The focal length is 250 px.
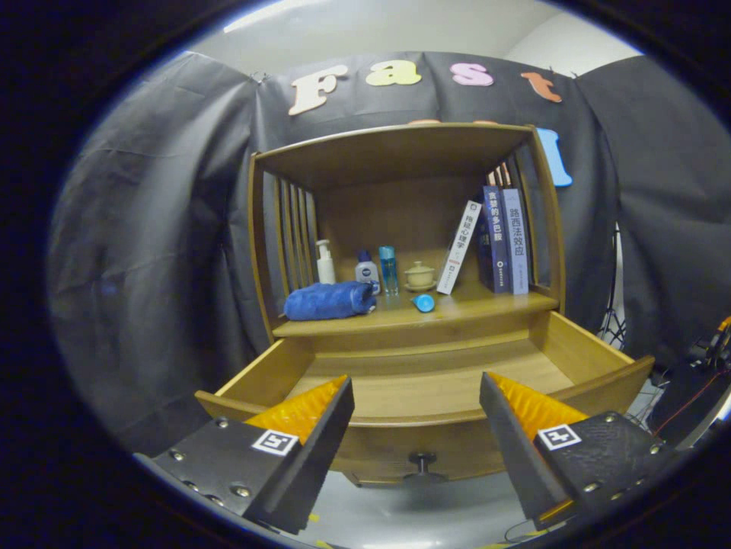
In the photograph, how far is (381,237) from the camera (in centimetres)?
73.4

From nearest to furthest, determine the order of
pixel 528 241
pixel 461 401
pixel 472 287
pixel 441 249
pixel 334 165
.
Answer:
pixel 461 401, pixel 528 241, pixel 334 165, pixel 472 287, pixel 441 249

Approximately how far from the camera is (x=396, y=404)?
33.9 cm

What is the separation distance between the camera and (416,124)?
36.7 cm

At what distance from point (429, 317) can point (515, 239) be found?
0.843ft

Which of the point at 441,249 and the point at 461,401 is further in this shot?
the point at 441,249

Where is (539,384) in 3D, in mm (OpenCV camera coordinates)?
(261, 199, 281)

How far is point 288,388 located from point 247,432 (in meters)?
0.377

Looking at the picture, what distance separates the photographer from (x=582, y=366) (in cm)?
22.6

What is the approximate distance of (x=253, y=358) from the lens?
0.803 metres

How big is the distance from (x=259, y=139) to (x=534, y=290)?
1.146 metres

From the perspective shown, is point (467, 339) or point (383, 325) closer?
point (383, 325)

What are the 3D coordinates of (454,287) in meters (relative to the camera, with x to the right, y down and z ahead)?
(0.230, 0.039, 0.620)

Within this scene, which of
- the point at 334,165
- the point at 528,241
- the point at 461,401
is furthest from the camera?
the point at 334,165

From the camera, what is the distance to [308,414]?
97 millimetres

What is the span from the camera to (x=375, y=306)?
52.1 centimetres

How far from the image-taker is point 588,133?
0.616m

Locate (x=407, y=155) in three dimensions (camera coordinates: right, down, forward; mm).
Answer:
(82, -310, 503)

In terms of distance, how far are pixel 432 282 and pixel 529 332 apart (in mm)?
287

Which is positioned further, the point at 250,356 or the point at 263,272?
the point at 250,356

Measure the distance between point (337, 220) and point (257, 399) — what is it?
604 millimetres

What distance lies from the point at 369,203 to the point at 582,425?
755 mm

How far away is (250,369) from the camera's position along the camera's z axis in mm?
302
